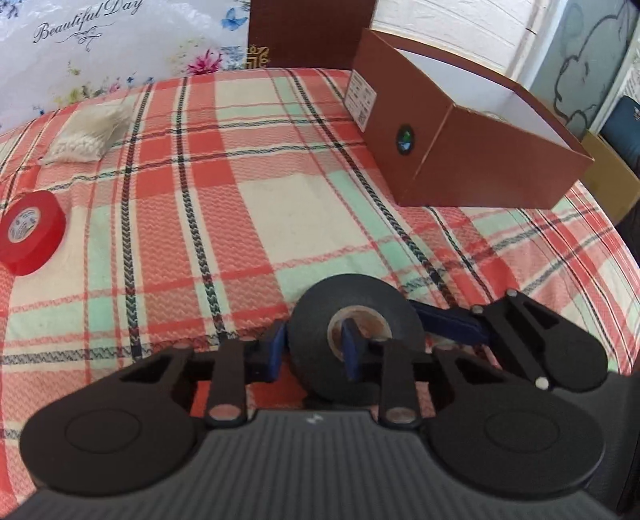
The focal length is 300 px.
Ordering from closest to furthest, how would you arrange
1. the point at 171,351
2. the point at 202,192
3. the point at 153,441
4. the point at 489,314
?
the point at 153,441 < the point at 171,351 < the point at 489,314 < the point at 202,192

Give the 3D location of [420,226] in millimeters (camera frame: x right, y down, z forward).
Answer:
(88, -25, 231)

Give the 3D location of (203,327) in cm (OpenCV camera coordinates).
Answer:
(-5.9, 3.8, 15.2)

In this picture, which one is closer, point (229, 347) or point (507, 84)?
point (229, 347)

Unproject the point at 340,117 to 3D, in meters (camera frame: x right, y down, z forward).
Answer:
(0.033, -0.160, 0.315)

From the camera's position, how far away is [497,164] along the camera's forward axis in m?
0.21

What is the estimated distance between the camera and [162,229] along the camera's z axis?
0.18 meters

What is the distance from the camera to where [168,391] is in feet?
0.21

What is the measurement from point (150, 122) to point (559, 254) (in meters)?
0.47

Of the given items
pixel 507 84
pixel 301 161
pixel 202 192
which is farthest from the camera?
pixel 507 84

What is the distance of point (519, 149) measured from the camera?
0.643ft

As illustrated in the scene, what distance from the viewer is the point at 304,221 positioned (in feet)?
0.69

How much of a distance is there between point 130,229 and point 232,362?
0.489 ft

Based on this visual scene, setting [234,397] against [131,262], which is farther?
[131,262]

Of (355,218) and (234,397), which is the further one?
(355,218)

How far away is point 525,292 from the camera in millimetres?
206

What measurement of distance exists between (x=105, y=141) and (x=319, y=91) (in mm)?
261

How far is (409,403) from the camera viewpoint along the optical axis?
63 mm

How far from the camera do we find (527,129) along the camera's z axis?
0.33m

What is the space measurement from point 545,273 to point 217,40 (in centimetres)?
49.4

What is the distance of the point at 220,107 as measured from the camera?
0.941 feet

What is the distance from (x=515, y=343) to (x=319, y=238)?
0.14 meters
